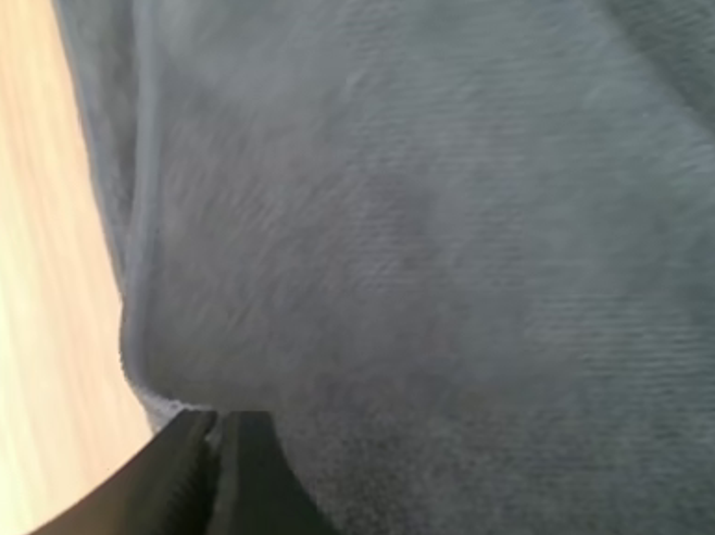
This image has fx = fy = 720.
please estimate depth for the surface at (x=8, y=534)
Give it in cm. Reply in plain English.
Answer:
Its depth is about 18.6 centimeters.
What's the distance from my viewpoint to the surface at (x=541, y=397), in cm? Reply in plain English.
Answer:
17.6 centimeters.
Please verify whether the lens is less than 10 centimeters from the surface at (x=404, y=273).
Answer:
No.
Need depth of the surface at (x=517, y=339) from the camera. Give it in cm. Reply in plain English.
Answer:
17.6 centimeters or so.
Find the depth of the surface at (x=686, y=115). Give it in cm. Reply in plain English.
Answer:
The camera is 17.0 centimeters from the surface at (x=686, y=115).
